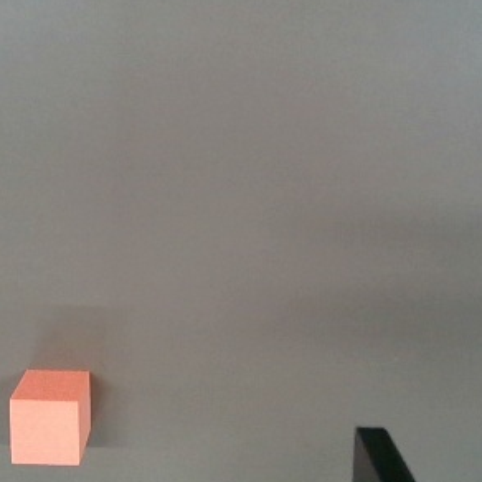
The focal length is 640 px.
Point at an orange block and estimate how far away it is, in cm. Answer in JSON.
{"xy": [50, 405], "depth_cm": 55.6}
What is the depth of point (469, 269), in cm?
59.5
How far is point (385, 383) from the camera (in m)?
0.62
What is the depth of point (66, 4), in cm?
53.3
